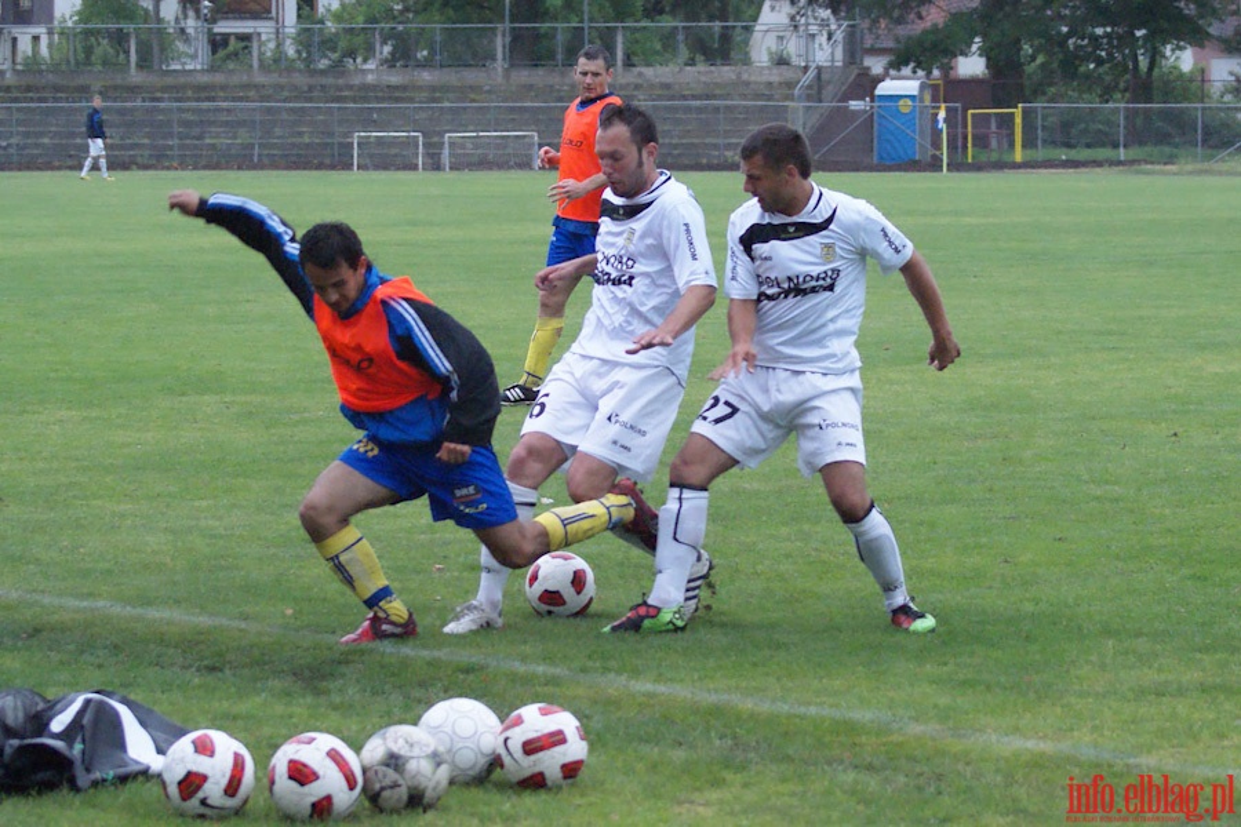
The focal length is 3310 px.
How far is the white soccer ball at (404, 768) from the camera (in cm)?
867.1
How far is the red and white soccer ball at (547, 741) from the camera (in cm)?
899.3
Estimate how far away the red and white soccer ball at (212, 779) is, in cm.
852.6
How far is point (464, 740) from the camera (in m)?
9.116
